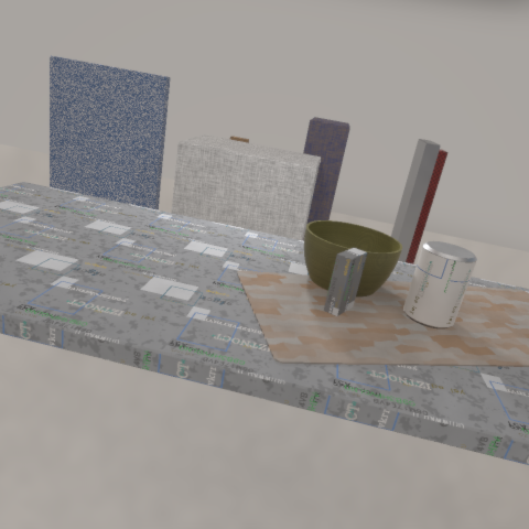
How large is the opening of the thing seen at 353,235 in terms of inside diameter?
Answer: 147 mm
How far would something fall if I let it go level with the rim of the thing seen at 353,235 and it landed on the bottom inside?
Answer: 73 mm
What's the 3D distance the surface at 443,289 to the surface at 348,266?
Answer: 139 mm
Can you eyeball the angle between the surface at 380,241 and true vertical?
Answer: 4 deg
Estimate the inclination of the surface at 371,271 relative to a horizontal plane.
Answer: 80 deg
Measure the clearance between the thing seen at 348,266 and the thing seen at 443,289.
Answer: 78 mm
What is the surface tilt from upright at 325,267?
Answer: 14 deg
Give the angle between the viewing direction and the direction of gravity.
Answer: 69 deg
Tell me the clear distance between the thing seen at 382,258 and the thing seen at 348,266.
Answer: 6 mm
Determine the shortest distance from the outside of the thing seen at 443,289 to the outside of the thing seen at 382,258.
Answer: 32 mm
